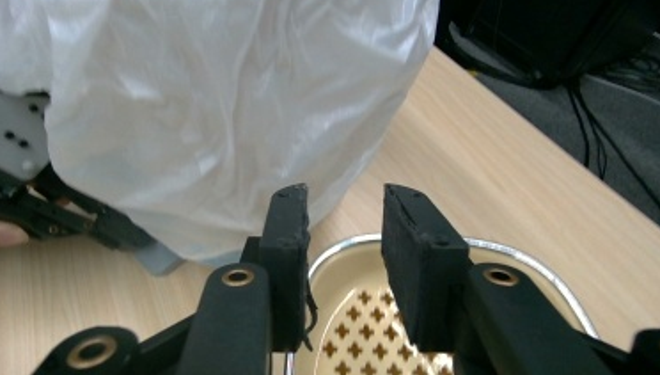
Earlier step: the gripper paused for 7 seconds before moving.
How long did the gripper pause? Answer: The gripper paused for 7 seconds.
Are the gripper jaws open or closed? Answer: Open
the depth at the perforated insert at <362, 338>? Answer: 0.195 metres
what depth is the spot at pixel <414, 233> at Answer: 0.079 metres
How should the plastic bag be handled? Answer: Pinch it gently and avoid tearing it
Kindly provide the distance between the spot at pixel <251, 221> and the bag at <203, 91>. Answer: 0.093 metres
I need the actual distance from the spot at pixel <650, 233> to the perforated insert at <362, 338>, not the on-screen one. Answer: 0.370 metres
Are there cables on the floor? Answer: Yes, there are black cables on the floor.
